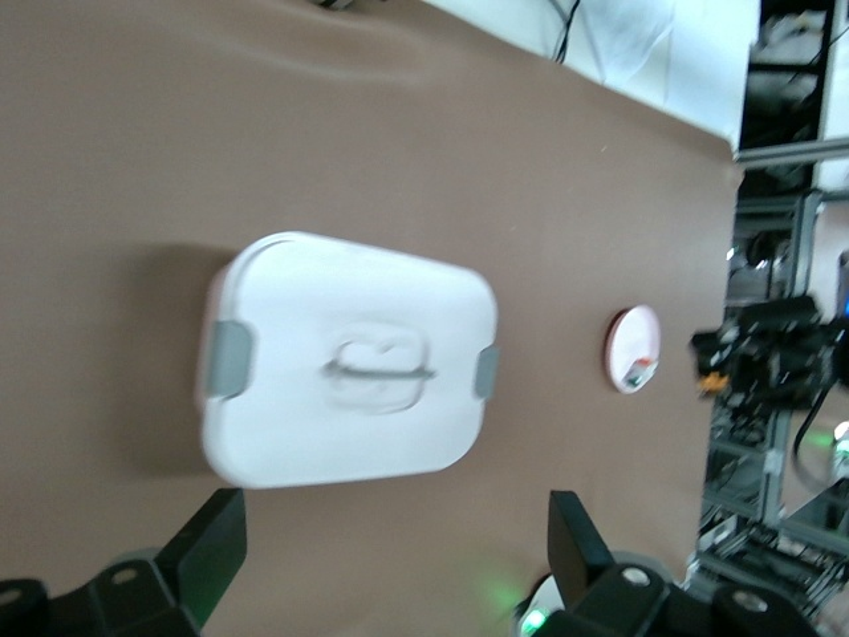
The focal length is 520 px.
Lining my fingers up with the box at (348, 358) takes a sideways move of 6.9 cm to the left.
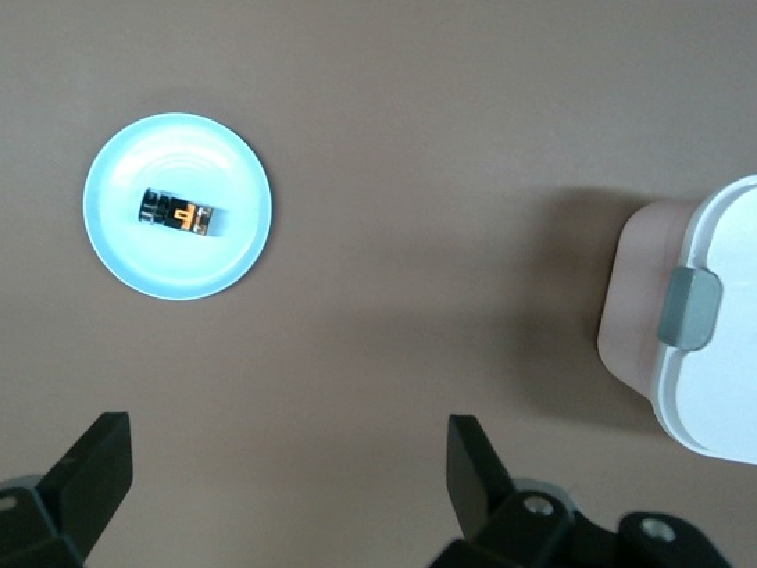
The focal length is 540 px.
Lining my fingers up with the orange switch takes a sideways move of 12.6 cm to the left.
